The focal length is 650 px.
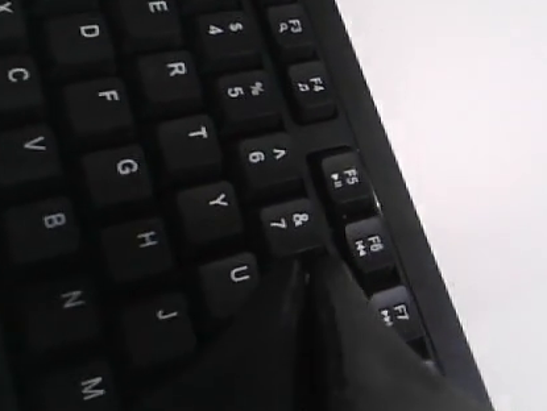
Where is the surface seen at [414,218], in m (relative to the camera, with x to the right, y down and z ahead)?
(0.039, 0.003, 0.181)

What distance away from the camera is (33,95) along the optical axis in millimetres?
160

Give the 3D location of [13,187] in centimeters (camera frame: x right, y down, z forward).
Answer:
(-6.0, -0.4, 15.3)

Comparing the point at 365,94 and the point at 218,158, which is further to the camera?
the point at 365,94

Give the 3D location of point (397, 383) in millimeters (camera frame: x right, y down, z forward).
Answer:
(14, 20, 75)

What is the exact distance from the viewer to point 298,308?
0.10 metres

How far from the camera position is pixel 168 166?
0.16m

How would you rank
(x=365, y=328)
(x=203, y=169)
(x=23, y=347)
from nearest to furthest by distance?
1. (x=365, y=328)
2. (x=23, y=347)
3. (x=203, y=169)

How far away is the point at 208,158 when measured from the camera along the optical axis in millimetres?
167

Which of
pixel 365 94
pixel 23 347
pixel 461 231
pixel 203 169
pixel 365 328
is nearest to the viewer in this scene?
pixel 365 328

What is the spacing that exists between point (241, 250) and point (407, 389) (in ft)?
0.31

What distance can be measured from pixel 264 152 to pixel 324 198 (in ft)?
0.07

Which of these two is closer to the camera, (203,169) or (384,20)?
(203,169)

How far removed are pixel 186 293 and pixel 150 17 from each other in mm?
75

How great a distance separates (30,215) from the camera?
0.498 feet

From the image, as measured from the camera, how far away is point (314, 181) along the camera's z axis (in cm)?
17.6

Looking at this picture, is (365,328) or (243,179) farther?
(243,179)

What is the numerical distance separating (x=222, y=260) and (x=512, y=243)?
106 mm

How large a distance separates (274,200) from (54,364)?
6.4 cm

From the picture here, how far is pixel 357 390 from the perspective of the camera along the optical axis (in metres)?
0.07

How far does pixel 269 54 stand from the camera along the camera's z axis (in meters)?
0.18

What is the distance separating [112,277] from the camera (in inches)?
6.01

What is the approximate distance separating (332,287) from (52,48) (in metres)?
0.10
